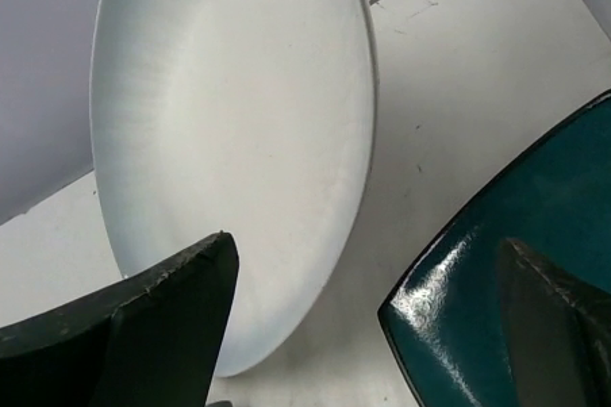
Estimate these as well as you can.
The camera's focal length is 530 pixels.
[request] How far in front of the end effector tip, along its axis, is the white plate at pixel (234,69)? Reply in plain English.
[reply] Looks like 12.0 centimeters.
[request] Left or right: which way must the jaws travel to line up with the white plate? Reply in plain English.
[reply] Left for the white plate.
